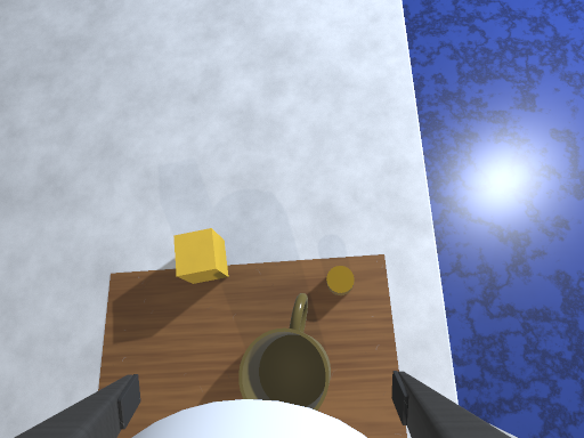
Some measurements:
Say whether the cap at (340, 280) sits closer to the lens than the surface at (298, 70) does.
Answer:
yep
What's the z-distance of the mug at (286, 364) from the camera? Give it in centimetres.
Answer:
40.8 centimetres, roughly.
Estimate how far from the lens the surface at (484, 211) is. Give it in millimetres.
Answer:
The depth is 1087 millimetres.
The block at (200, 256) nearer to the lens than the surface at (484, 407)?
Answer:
yep
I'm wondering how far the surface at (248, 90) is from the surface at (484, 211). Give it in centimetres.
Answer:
It's about 83.2 centimetres.
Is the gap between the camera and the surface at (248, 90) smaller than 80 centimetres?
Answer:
yep
